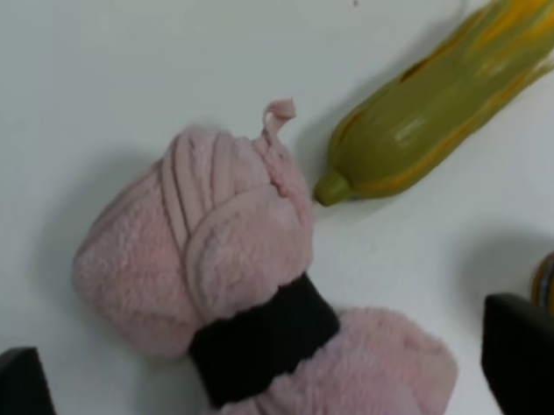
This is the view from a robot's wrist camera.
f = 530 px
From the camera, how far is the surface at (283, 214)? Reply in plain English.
From the lens, the surface at (283, 214) is about 199 millimeters away.

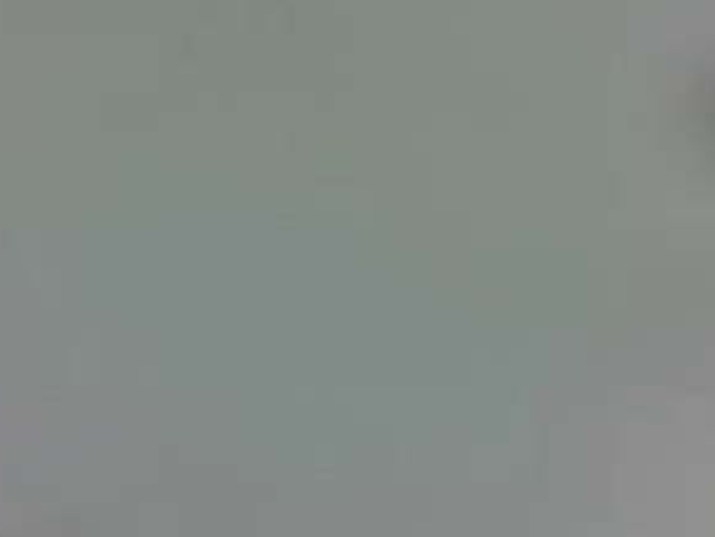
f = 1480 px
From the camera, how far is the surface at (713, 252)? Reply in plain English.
From the lens, the surface at (713, 252) is about 415 millimeters away.

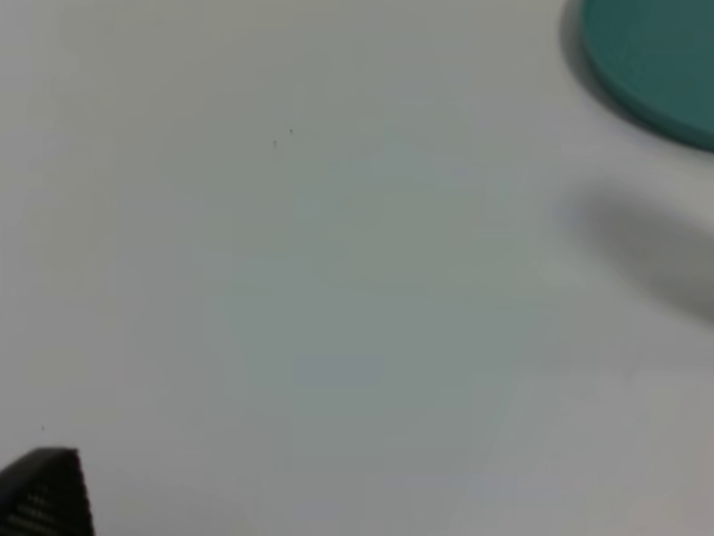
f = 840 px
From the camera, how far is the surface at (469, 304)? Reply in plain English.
From the lens, the surface at (469, 304) is about 407 millimeters away.

